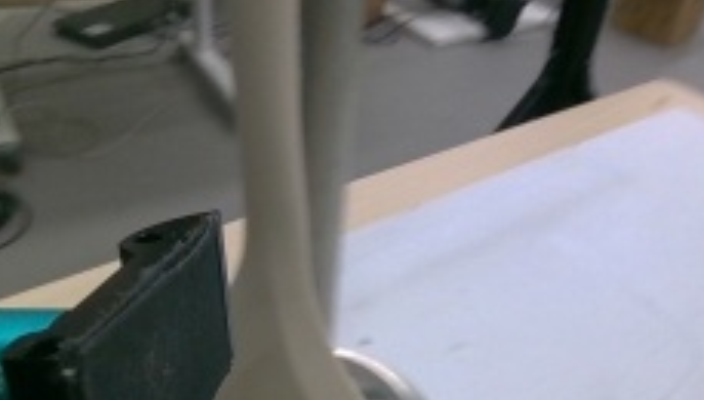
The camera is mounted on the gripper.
[request] How far away from the viewer does the point at [594, 20] sit? I need it in centimeters. Reply in plain English.
[reply] Somewhere near 152 centimetres.
[request] How far away from the viewer does the point at [542, 287] sit? I need it in centimeters. Reply in plain English.
[reply] Somewhere near 46 centimetres.
[request] How far away from the viewer does the point at [367, 352] sit? I need it in centimeters. Reply in plain English.
[reply] Somewhere near 40 centimetres.
[request] How far away from the viewer does the point at [539, 41] sit? I need it in centimeters. Reply in plain English.
[reply] Somewhere near 256 centimetres.
[request] How far away from the viewer does the point at [665, 146] sit? I need it in centimeters. Reply in plain English.
[reply] Somewhere near 64 centimetres.
[request] How far away from the viewer does the point at [542, 35] sit? I need it in centimeters. Reply in plain English.
[reply] Somewhere near 261 centimetres.
